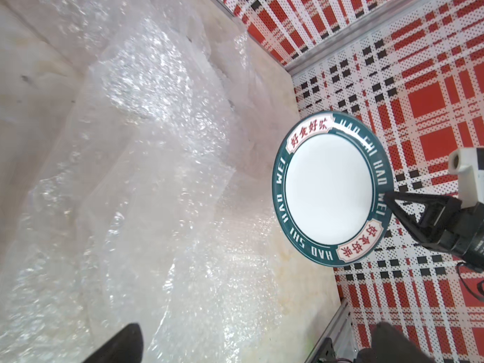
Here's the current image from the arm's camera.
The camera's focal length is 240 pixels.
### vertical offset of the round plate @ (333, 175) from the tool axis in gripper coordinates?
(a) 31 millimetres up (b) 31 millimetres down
b

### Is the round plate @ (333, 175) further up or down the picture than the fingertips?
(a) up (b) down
a

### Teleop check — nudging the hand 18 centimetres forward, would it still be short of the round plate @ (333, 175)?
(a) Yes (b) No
a

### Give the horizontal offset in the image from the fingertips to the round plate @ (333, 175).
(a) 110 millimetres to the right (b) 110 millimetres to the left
a

